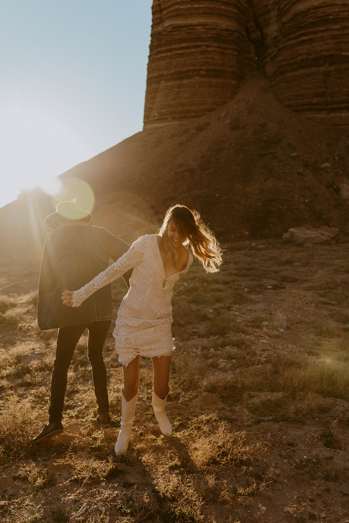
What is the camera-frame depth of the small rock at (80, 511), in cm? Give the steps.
Edge pixels: (86, 505), (72, 519)
Actual span parallel to the image plane ≈ 13.5 cm
Span in pixels = √((86 - 72)² + (519 - 505)²) = 20 px
Focal length ≈ 350 px
Distance = focal length × actual span / span in pixels = 350 × 13.5 / 20 = 236.2 cm
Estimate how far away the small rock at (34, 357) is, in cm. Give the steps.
Edge pixels: (20, 360), (45, 353)
Actual span parallel to the image plane ≈ 40.1 cm
Span in pixels = √((45 - 20)² + (360 - 353)²) = 26 px
Distance = focal length × actual span / span in pixels = 350 × 40.1 / 26 = 539.8 cm
